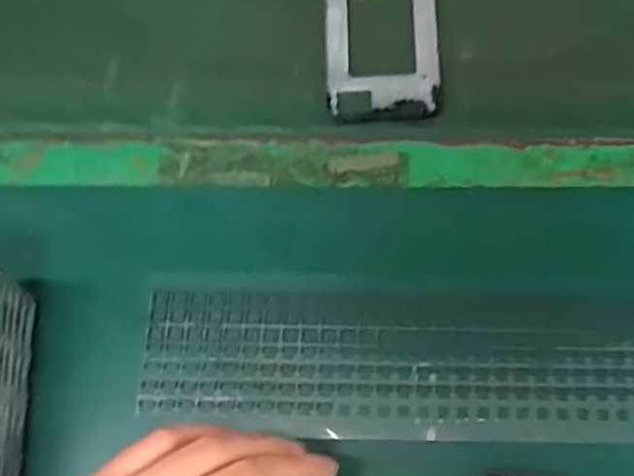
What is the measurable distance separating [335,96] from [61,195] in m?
0.182

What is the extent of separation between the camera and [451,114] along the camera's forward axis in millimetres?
401

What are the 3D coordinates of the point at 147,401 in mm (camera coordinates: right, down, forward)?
(-93, 92, 338)

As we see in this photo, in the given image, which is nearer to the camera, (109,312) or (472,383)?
(472,383)

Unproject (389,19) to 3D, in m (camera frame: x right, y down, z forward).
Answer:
(0.053, -0.147, 0.436)

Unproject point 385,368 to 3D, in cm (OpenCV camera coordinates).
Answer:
(3.9, 7.3, 32.5)

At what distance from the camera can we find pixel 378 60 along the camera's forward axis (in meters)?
0.425

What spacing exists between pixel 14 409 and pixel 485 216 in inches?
11.13

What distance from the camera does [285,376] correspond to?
33.2 cm

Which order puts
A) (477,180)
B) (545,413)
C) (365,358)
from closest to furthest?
(545,413)
(365,358)
(477,180)

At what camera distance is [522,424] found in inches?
11.72

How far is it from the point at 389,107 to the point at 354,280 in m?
0.126

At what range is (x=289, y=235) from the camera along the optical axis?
14.50 inches

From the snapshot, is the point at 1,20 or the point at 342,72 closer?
the point at 342,72

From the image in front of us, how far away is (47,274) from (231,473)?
0.630ft

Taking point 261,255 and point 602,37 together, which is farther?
point 602,37

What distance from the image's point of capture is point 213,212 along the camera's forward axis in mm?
381

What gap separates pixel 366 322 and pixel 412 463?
0.084 meters

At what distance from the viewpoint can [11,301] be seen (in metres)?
0.347

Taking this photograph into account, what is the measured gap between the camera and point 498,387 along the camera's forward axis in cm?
30.9

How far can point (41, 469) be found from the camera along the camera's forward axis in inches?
13.18

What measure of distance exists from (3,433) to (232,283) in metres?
0.139

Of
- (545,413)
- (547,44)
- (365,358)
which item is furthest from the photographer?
(547,44)
